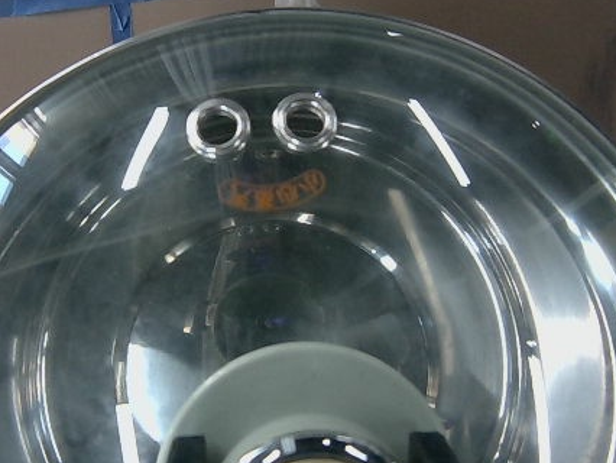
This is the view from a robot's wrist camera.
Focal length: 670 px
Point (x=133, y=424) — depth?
Its depth is about 213 mm.
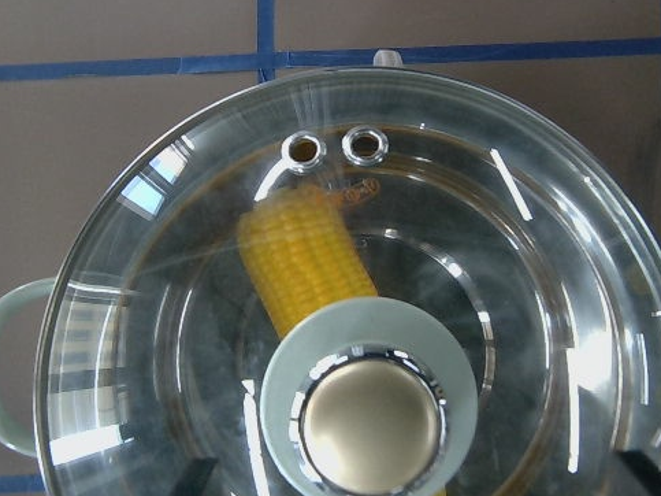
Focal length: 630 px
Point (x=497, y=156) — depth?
Its depth is about 227 mm.
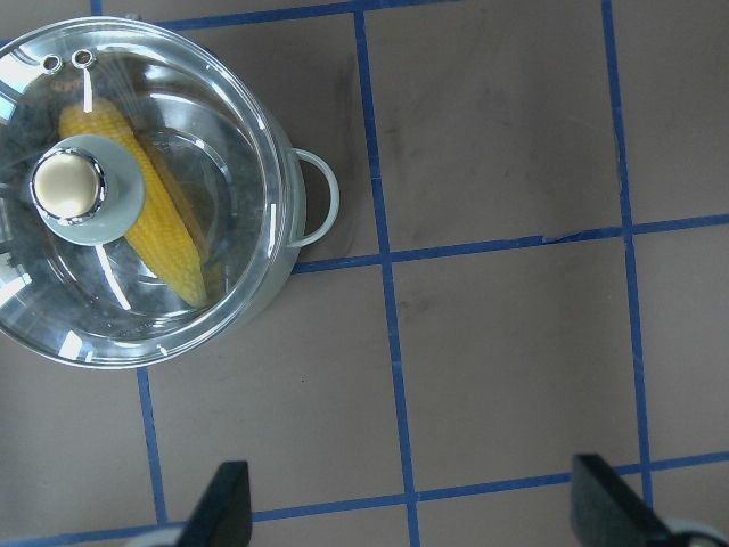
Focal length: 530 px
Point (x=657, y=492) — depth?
Its depth is about 527 mm.
